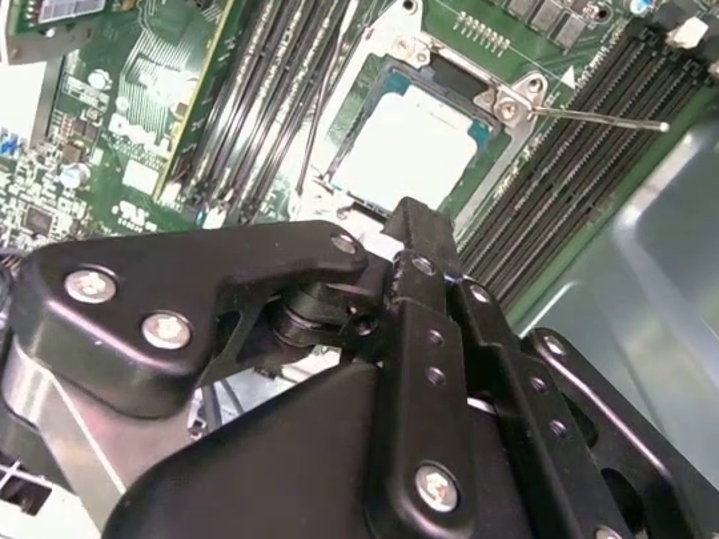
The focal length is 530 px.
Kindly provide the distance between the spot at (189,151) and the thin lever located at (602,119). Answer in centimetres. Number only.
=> 16.4
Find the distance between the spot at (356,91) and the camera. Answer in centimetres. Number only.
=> 20.6
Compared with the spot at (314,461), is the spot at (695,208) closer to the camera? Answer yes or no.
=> no
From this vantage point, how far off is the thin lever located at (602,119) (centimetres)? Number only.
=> 20.2
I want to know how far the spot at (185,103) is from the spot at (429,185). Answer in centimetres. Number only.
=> 10.5
